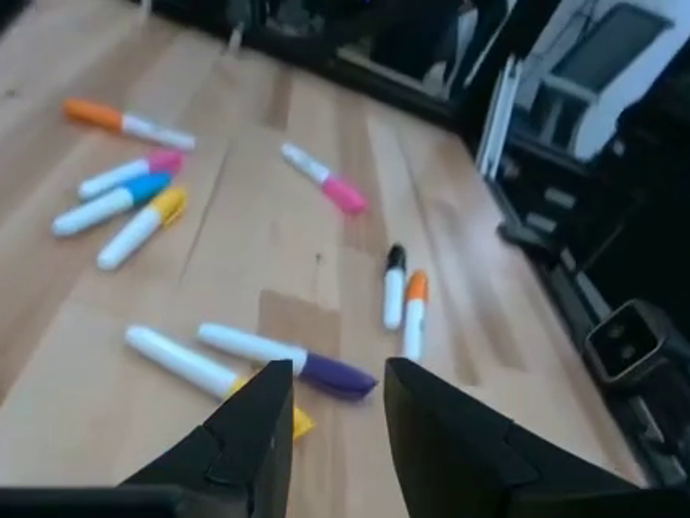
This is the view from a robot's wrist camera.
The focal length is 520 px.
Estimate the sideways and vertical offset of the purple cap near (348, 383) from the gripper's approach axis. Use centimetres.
right 1.4 cm and down 6.7 cm
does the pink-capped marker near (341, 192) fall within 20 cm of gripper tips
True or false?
false
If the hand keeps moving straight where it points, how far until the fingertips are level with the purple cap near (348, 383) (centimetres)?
11.9 cm
